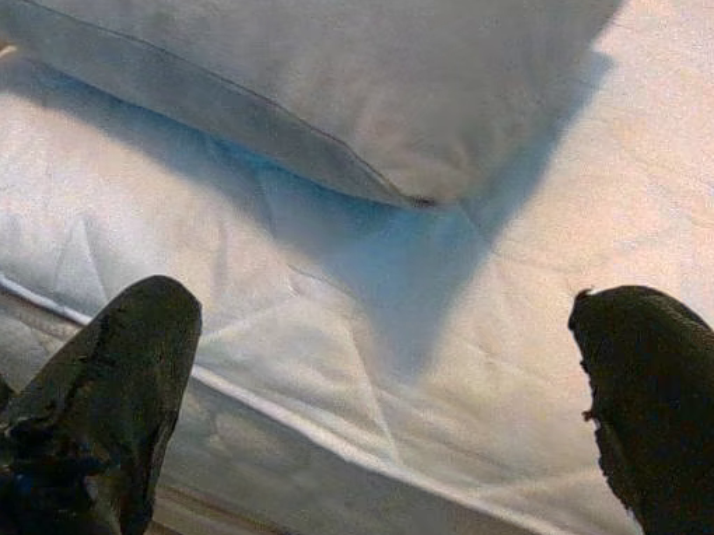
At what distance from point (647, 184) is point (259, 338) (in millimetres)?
243

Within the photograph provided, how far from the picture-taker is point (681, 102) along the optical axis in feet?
1.251

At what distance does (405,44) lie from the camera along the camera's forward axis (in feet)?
0.748

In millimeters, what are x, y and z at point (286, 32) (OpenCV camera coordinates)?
(-30, -98, 235)

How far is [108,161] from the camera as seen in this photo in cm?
37.8

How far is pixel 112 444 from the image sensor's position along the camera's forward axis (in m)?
0.066

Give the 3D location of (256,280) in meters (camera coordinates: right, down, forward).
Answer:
(-0.059, 0.008, 0.331)

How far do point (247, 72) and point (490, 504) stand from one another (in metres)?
0.243

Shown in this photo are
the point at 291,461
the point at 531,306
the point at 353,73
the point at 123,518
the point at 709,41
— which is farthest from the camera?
the point at 709,41

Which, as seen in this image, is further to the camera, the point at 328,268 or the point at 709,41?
the point at 709,41

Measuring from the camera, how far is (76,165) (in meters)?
0.380

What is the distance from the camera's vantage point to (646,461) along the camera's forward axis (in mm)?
83

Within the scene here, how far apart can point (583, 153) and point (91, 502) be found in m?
0.352

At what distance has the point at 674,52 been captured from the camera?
0.420 meters

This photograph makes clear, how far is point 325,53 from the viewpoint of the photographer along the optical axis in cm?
23.5

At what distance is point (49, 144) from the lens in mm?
390

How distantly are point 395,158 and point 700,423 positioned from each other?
0.554ft

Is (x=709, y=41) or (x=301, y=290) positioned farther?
(x=709, y=41)

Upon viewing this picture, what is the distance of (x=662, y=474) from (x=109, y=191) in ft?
1.188

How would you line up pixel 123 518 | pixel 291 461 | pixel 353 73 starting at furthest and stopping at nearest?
pixel 291 461 → pixel 353 73 → pixel 123 518

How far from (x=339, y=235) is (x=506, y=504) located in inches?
6.58

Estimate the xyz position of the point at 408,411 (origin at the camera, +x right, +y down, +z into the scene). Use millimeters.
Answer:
(26, 75, 299)
